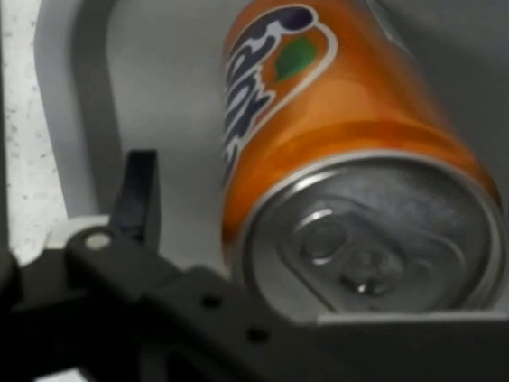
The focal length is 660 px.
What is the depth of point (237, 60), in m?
0.18
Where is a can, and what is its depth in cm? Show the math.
Location: (365, 221)
Endpoints: (224, 155), (459, 138)
Size in the image = sqrt((459 - 224)**2 + (155 - 138)**2) = 236 px
Physical size ~ 4.9 cm
Depth = focal length * physical size / size in the image = 660 * 4.9 / 236 = 13.7 cm
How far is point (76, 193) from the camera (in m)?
0.23
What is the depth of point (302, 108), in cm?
13.8
